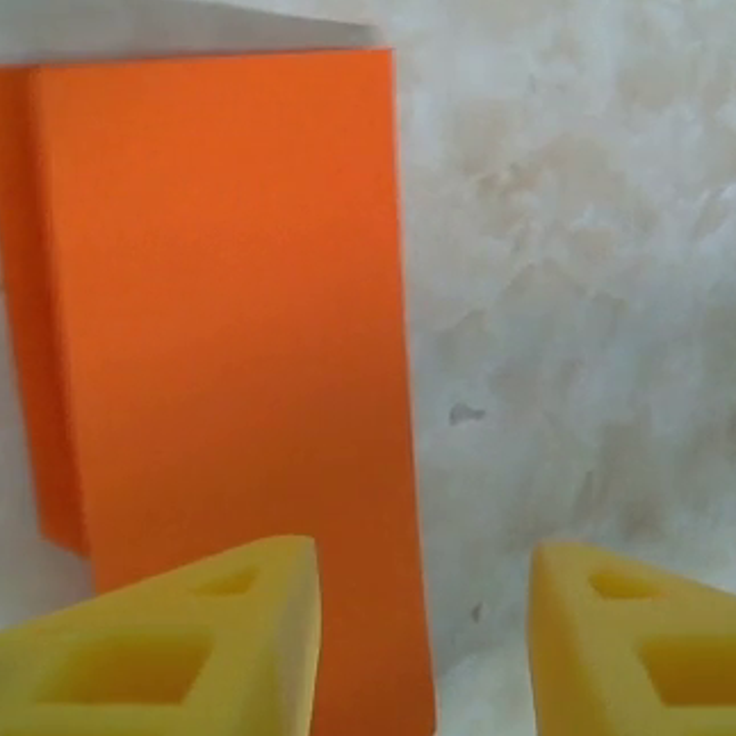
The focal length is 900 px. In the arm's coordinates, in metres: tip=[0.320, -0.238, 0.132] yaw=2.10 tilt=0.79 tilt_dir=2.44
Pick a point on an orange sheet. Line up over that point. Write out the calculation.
Orange sheet: pixel (197, 210)
Where the gripper would land: (66, 362)
Gap right in the image ~ 0.029 m
Gap up in the image ~ 0.024 m
Image right, in the arm's axes = (cos(yaw), sin(yaw)) = (cos(2.10), sin(2.10)) = (-0.505, 0.863)
Image up, in the arm's axes = (-sin(yaw), cos(yaw)) = (-0.863, -0.505)
Move = gap right * image right + gap up * image up = 0.029 * (-0.505, 0.863) + 0.024 * (-0.863, -0.505) = (-0.035, 0.013) m
Goal = tip + move = (0.320, -0.238) + (-0.035, 0.013) = (0.285, -0.225) m
Distance to move = sqrt((-0.035)**2 + 0.013**2) = 0.037 m
Lined up before moving (within 0.02 m)? 0.037 >= 0.02, so no
